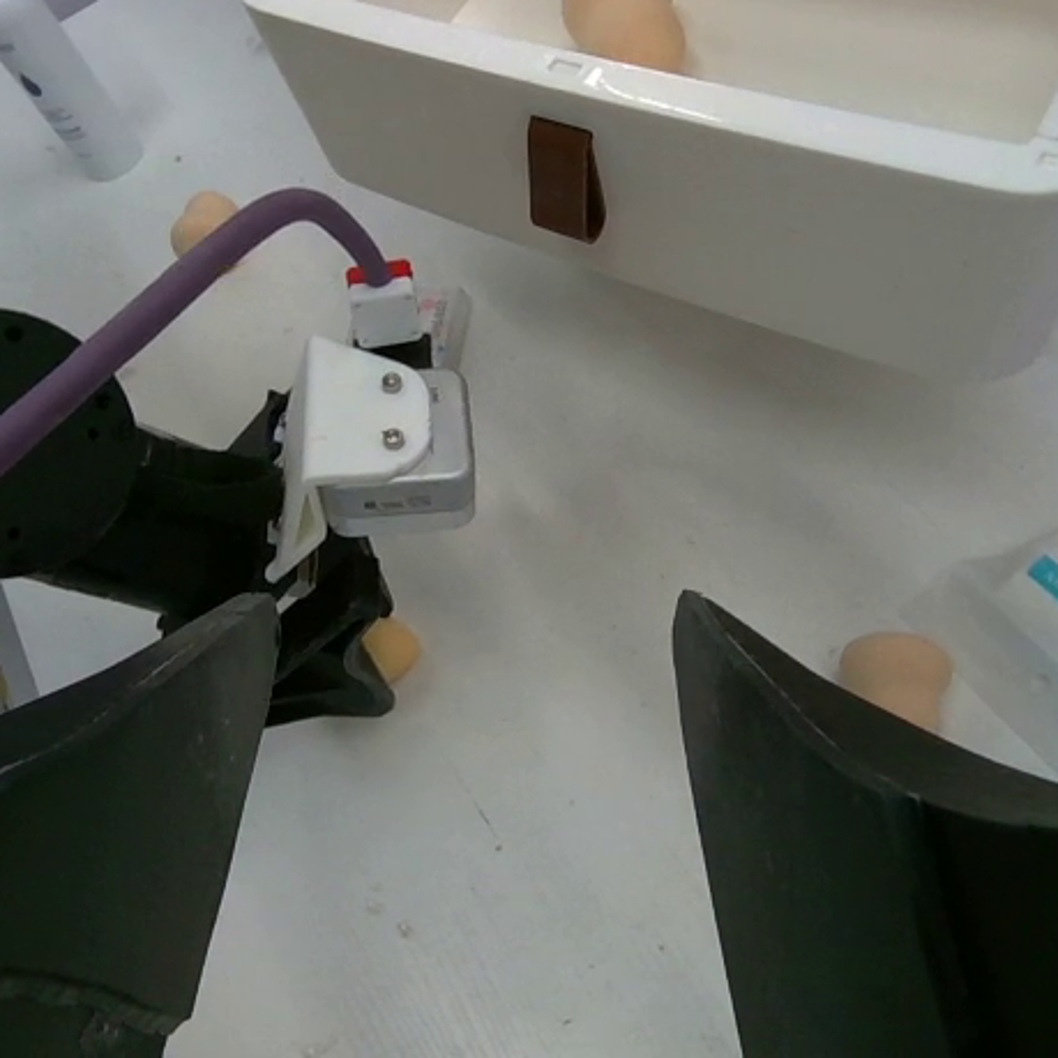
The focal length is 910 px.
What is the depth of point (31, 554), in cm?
22.8
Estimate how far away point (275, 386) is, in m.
0.504
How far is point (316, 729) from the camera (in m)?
0.403
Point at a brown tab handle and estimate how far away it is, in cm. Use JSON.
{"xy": [565, 187], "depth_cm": 26.0}
